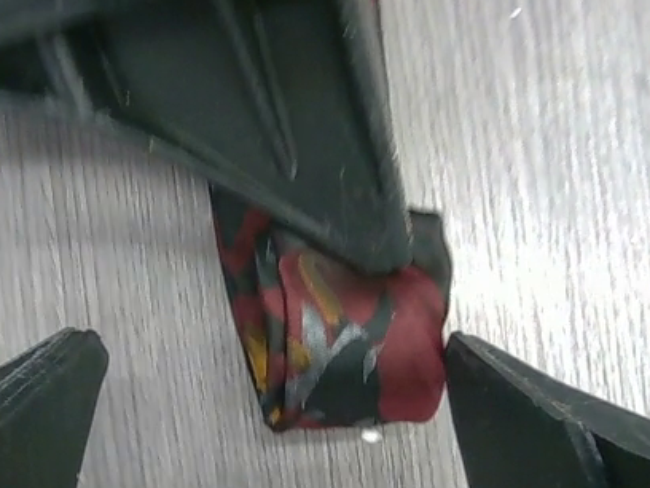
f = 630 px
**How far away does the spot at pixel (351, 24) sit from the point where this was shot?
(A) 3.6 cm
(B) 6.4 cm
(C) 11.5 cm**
(C)

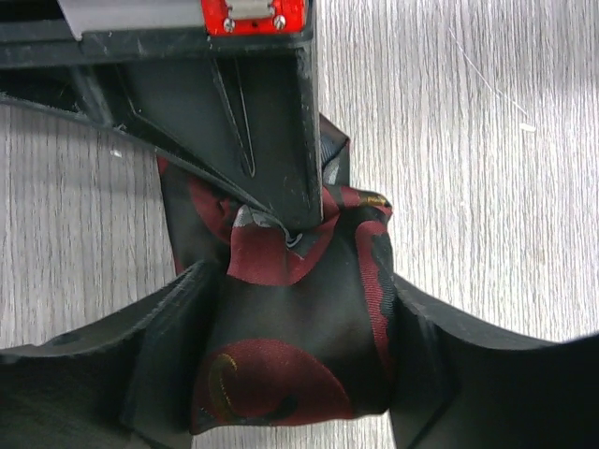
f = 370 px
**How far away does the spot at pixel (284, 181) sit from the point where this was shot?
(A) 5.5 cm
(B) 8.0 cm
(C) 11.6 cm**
(C)

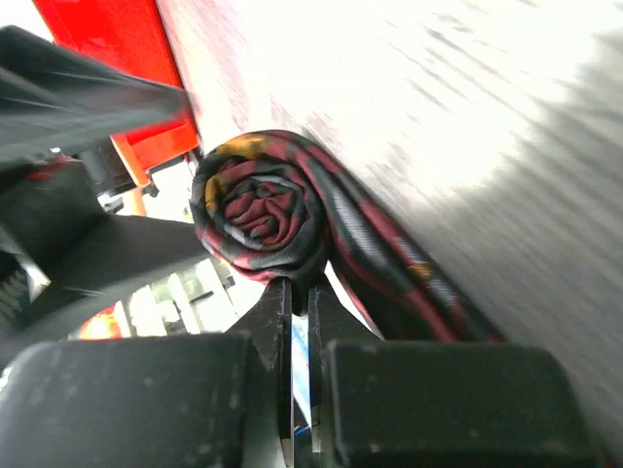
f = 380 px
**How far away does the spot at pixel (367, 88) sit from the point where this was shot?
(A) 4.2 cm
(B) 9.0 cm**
(B)

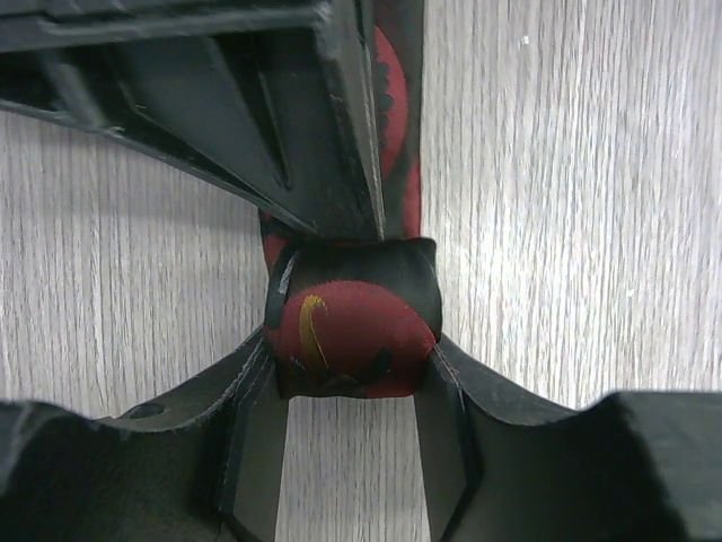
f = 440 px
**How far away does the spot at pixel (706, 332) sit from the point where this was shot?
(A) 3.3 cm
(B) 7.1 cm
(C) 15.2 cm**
(C)

